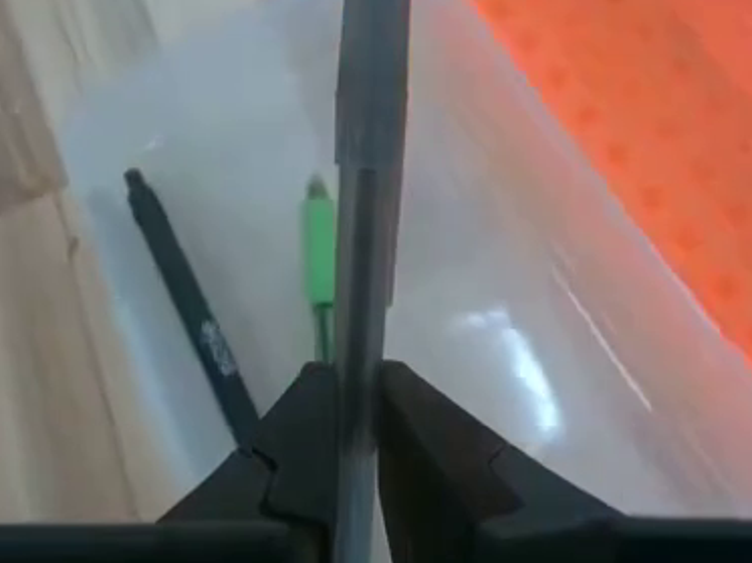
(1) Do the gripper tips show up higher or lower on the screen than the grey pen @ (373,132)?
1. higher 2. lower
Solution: 2.
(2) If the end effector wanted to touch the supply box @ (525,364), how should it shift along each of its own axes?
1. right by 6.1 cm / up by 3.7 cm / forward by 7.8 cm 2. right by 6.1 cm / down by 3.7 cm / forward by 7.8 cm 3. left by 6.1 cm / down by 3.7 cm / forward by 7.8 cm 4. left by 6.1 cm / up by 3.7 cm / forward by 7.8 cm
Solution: 2.
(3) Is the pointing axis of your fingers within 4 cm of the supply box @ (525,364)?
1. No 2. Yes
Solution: 1.
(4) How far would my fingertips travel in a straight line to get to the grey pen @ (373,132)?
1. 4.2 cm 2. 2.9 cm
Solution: 1.
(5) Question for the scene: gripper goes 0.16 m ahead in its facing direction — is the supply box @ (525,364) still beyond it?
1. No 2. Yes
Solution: 1.
